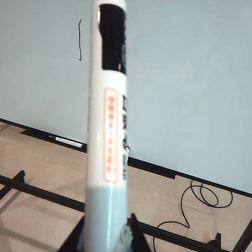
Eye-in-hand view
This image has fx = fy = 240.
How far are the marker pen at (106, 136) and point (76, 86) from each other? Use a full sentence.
Measured point to point, the marker pen at (106, 136) and point (76, 86) are 71.6 centimetres apart.
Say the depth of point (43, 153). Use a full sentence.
Seen from the camera, point (43, 153) lies at a depth of 187.1 centimetres.
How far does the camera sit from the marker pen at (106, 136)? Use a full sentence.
The distance between the lens and the marker pen at (106, 136) is 8.8 centimetres.
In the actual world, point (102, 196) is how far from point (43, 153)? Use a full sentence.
As the crow flies, point (102, 196) to point (43, 153) is 190.6 centimetres.
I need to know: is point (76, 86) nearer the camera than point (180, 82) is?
No
